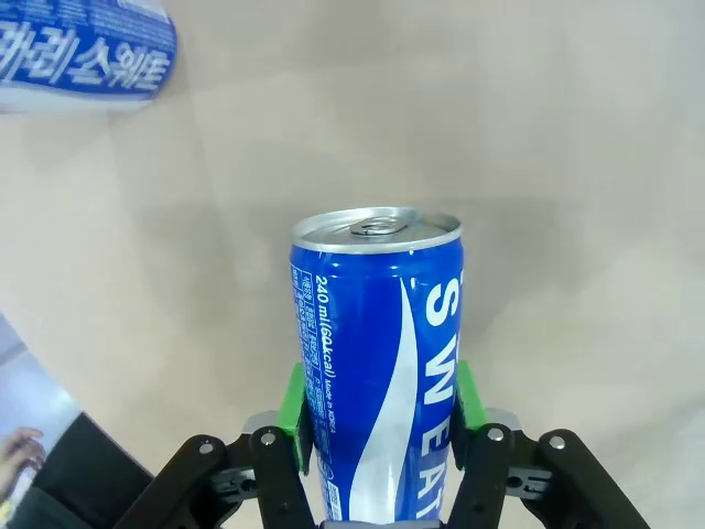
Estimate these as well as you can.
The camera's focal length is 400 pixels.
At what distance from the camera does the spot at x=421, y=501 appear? 11.9 centimeters
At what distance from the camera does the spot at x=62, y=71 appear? 9.1 centimeters
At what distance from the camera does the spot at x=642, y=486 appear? 18.5 centimeters
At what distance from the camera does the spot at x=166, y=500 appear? 7.5 centimeters
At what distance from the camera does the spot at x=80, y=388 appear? 22.2 centimeters
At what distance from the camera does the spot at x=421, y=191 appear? 15.1 centimeters
